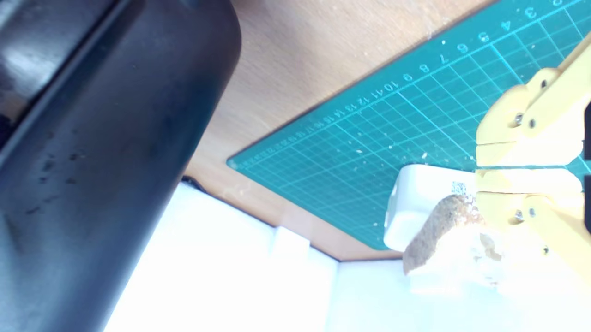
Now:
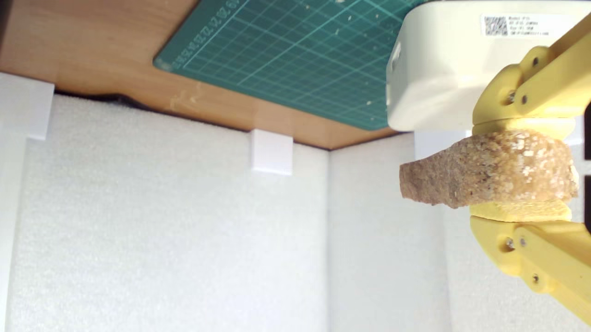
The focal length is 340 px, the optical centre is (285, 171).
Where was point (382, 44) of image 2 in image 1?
[386, 183]
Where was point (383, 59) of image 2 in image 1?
[386, 193]
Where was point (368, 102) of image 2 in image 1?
[375, 224]
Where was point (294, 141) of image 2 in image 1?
[311, 244]
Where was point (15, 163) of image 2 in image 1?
hidden
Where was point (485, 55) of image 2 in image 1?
hidden
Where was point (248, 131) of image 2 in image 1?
[275, 226]
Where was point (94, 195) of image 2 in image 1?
[146, 247]
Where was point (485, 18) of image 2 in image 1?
[452, 182]
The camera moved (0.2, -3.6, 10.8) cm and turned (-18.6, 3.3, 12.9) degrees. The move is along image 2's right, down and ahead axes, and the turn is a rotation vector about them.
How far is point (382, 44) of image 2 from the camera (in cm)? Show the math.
In image 1: (386, 183)
Lens distortion: small
Without the rotation = (386, 183) rotated by (18.6, -3.3, -12.9) degrees = (357, 49)
Shift in x = 357 − 382 = -25 px
Pixels from centre = 357 − 285 = 72 px
Depth = (focal length × move right − pixels from centre × move ahead) ÷ shift = (340 × 0.2 − 72 × 10.8) ÷ (-25) = (68 − 777.6) ÷ (-25) = -709.6 ÷ (-25) = 28.4 cm
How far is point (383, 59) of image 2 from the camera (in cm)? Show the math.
In image 1: (386, 193)
Lens distortion: small
Without the rotation = (386, 193) rotated by (18.6, -3.3, -12.9) degrees = (359, 60)
Shift in x = 359 − 383 = -24 px
Pixels from centre = 359 − 285 = 74 px
Depth = (focal length × move right − pixels from centre × move ahead) ÷ shift = (340 × 0.2 − 74 × 10.8) ÷ (-24) = (68 − 799.2) ÷ (-24) = -731.2 ÷ (-24) = 30.5 cm
